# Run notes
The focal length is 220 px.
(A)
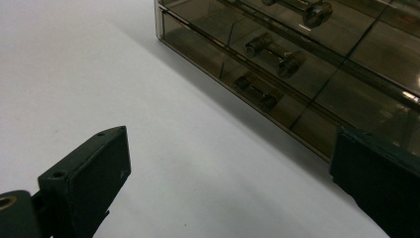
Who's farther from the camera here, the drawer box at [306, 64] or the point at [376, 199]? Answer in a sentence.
Of the drawer box at [306, 64] and the point at [376, 199], the more distant from the viewpoint is the drawer box at [306, 64].
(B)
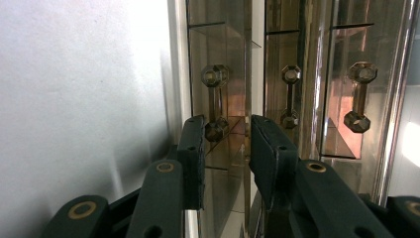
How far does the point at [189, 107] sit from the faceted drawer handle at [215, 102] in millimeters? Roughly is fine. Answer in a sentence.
distance from the faceted drawer handle at [215, 102] to the point at [189, 107] is roughly 13 mm
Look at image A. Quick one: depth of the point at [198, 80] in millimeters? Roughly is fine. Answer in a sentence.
Along the camera's viewing axis, the point at [198, 80] is 187 mm out.
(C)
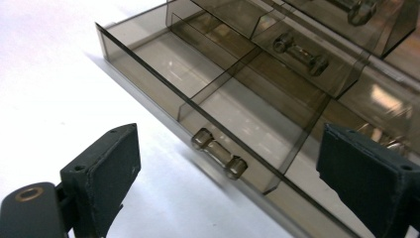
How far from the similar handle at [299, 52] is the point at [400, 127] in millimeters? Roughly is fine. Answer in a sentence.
The direct distance between the point at [400, 127] and the similar handle at [299, 52] works out to 72 mm.
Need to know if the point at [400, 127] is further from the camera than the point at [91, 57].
No
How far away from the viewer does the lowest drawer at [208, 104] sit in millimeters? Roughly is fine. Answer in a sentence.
The lowest drawer at [208, 104] has a depth from the camera of 159 mm.
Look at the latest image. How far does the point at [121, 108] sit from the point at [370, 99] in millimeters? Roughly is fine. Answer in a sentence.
The direct distance between the point at [370, 99] and the point at [121, 108] works out to 154 mm.
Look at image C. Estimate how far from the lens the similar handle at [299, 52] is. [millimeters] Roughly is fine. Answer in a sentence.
The distance between the lens and the similar handle at [299, 52] is 131 mm.
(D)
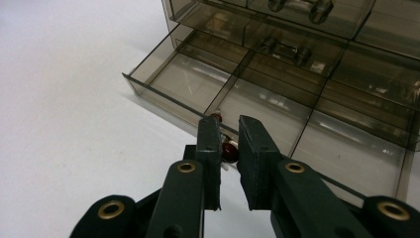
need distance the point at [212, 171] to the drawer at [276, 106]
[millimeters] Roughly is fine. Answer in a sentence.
Measured point to point, the point at [212, 171] and the drawer at [276, 106] are 131 mm apart.
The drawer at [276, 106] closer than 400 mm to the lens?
Yes
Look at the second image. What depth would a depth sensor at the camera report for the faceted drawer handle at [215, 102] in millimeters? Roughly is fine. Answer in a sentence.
From the lens, the faceted drawer handle at [215, 102] is about 97 mm away.
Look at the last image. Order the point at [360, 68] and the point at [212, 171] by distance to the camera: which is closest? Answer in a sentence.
Measured from the camera, the closer of the point at [360, 68] and the point at [212, 171] is the point at [212, 171].
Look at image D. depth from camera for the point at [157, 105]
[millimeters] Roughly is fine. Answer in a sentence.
Along the camera's viewing axis, the point at [157, 105] is 198 mm out.
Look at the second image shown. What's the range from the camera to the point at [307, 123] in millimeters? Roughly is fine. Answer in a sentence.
In camera coordinates, the point at [307, 123] has a depth of 124 mm.
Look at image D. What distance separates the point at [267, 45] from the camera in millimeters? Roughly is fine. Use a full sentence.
The camera's distance to the point at [267, 45] comes out to 152 mm.
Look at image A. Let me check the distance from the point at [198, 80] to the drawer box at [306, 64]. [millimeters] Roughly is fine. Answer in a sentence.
Measured point to point, the point at [198, 80] and the drawer box at [306, 64] are 90 mm apart.
